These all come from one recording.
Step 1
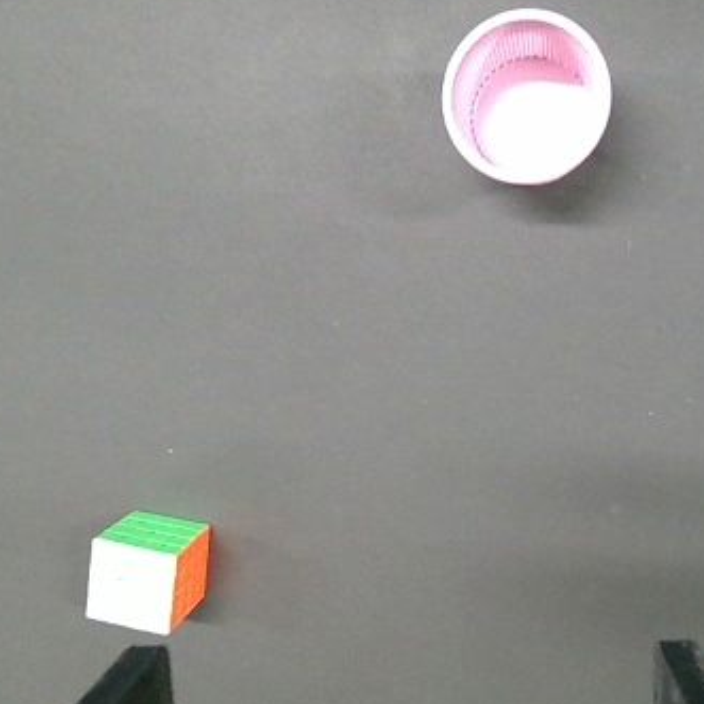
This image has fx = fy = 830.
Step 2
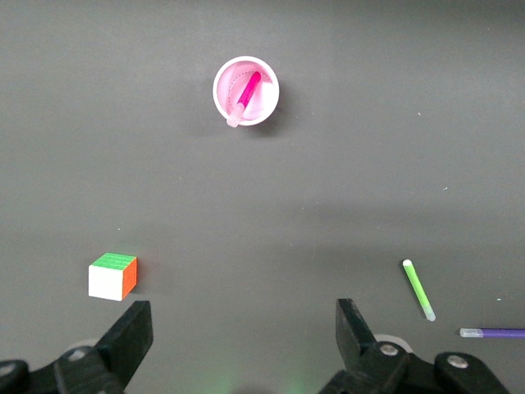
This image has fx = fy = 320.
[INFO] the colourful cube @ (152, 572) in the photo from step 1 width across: 3.3 inches
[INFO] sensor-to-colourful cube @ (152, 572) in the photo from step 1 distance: 22.0 inches
